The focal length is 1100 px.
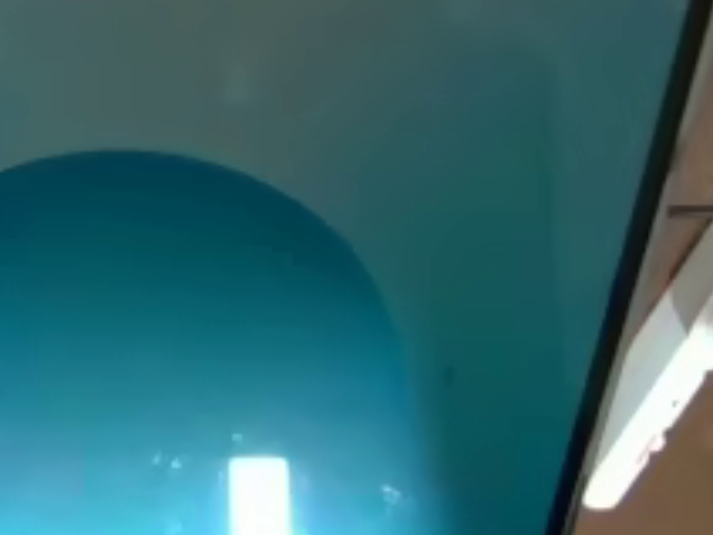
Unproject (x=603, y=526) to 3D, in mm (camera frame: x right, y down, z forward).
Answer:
(149, 164, 750)

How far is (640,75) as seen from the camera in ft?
0.247

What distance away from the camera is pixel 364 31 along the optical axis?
0.070 m

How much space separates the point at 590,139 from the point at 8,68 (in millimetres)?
38

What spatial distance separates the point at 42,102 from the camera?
0.067m

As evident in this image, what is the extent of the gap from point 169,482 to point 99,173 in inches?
0.98

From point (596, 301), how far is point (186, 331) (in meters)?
0.029

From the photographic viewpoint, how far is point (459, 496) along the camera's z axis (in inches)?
3.42

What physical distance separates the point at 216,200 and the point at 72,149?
0.033ft

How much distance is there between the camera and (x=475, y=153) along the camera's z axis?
0.246ft

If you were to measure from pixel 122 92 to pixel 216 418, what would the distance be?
2.5cm

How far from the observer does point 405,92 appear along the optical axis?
72 mm

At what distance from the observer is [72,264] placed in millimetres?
72

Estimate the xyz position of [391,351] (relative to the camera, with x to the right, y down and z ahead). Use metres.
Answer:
(0.002, 0.006, 0.080)

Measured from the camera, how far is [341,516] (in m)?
0.085

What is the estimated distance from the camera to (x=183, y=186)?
0.072 metres

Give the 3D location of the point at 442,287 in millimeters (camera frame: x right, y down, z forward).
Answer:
(5, 1, 79)
